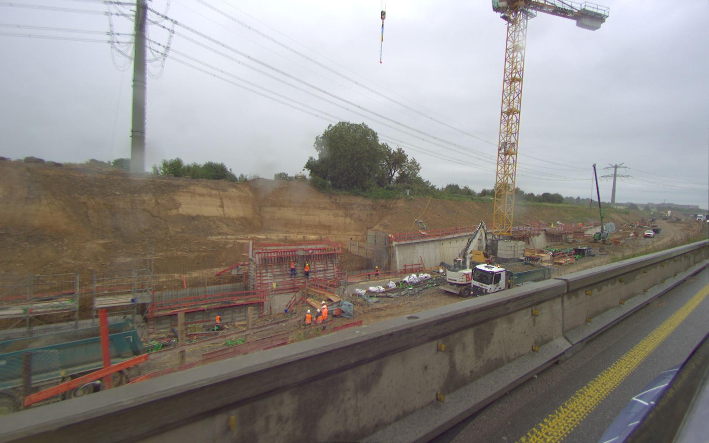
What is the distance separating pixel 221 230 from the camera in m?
55.3

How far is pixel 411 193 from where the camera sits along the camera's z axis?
70.7 m

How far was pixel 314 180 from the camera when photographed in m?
71.4

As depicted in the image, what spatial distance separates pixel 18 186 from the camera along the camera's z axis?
1710 inches

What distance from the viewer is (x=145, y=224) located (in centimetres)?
5022

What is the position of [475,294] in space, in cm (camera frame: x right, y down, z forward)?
(1123, 657, 3263)

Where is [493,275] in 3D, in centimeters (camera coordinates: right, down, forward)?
(1230, 481, 3132)

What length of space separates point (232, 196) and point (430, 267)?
34406mm

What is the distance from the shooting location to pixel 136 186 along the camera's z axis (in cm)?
5467

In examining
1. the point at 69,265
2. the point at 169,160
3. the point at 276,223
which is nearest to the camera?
the point at 69,265

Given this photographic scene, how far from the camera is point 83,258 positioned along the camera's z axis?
3954 cm

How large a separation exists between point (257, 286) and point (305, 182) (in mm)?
36699

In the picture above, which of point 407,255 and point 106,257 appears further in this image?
point 407,255

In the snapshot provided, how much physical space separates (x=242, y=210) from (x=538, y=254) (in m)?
45.9

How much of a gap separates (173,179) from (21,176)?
62.2 ft

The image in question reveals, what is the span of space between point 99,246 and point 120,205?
1024cm

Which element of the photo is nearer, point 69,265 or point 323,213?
point 69,265

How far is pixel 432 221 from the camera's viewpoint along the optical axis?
62373mm

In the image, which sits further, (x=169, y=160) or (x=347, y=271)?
(x=169, y=160)

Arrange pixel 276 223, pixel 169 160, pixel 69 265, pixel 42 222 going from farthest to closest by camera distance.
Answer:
1. pixel 169 160
2. pixel 276 223
3. pixel 42 222
4. pixel 69 265

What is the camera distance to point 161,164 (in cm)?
6883

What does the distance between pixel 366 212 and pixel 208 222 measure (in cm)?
2692

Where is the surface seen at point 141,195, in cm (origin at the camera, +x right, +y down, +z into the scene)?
(-3054, -314, 5386)
